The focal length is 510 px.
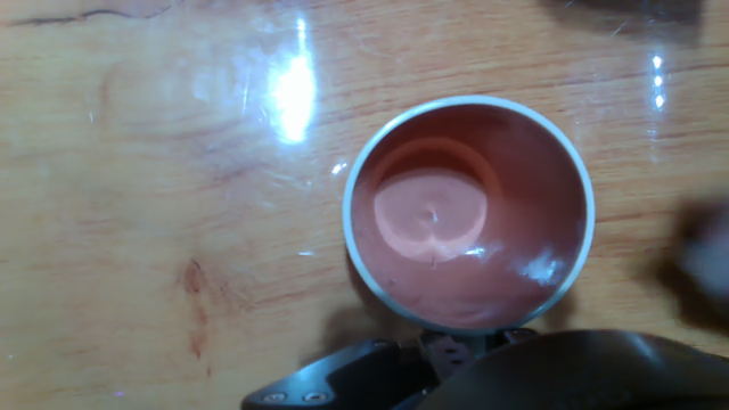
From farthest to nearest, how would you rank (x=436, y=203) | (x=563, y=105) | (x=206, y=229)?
(x=563, y=105)
(x=206, y=229)
(x=436, y=203)

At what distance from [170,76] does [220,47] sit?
30 mm

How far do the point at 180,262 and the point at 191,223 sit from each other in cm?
2.1

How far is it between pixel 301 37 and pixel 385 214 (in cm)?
10.6

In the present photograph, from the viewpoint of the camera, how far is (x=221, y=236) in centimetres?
27.0

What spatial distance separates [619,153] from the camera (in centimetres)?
29.6

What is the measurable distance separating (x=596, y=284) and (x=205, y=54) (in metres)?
0.249

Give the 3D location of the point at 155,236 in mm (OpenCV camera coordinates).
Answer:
(-112, 15, 267)

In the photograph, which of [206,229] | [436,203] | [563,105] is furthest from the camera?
[563,105]

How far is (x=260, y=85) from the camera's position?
0.271 meters

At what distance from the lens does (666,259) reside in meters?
0.300

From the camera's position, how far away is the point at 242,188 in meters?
0.271

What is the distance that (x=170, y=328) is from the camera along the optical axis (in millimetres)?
269

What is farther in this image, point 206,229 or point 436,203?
point 206,229

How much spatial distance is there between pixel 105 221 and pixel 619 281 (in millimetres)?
282

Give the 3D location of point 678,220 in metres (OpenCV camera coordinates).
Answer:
(0.178, 0.008, 0.301)

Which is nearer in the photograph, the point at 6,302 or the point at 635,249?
the point at 6,302

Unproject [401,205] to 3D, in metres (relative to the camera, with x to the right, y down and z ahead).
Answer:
(0.014, -0.001, 0.250)

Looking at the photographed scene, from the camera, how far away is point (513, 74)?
11.32 inches

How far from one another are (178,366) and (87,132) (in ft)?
0.420

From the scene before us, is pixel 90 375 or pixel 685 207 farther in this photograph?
pixel 685 207

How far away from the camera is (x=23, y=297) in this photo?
10.22 inches

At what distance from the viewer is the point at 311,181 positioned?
0.904 ft
